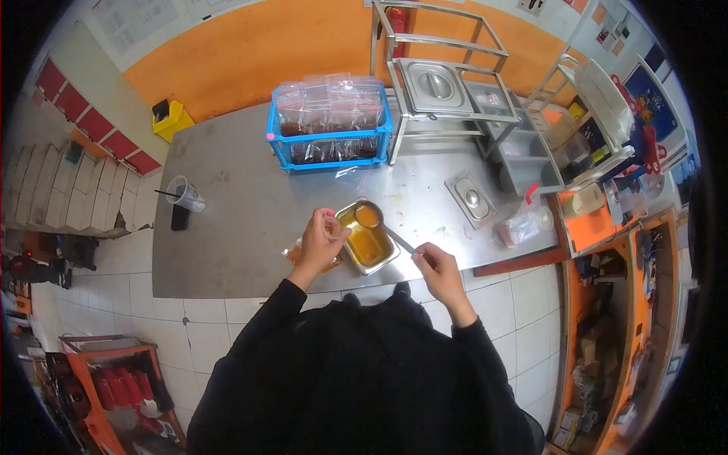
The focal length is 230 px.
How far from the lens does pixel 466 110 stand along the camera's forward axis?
462 mm

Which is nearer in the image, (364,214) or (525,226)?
(364,214)

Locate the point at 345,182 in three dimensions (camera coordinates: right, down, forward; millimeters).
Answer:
(-10, -130, 680)

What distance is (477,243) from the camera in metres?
0.624

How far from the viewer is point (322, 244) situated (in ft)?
1.423

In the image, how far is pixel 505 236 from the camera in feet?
1.929

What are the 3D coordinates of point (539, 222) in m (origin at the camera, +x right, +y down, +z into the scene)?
(0.602, -0.011, 0.557)

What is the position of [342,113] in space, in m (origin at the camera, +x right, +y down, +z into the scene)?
(-0.017, -0.285, 0.539)

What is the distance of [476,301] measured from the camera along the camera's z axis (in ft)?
4.476

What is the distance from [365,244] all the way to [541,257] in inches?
33.10

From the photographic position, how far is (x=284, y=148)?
64.8cm

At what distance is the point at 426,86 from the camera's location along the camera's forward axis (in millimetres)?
480

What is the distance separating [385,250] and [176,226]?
2.273 ft

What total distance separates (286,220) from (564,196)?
1.025m

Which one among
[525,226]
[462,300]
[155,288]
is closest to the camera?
[462,300]

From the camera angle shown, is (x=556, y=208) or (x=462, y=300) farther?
(x=556, y=208)

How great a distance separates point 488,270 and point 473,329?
1001mm

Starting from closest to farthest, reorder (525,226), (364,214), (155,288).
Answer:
(364,214) → (525,226) → (155,288)

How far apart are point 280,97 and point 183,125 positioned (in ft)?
5.569

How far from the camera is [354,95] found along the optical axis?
21.43 inches

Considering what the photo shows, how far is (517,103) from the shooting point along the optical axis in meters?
0.693

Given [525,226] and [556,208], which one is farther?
[556,208]

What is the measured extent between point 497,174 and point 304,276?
695 millimetres
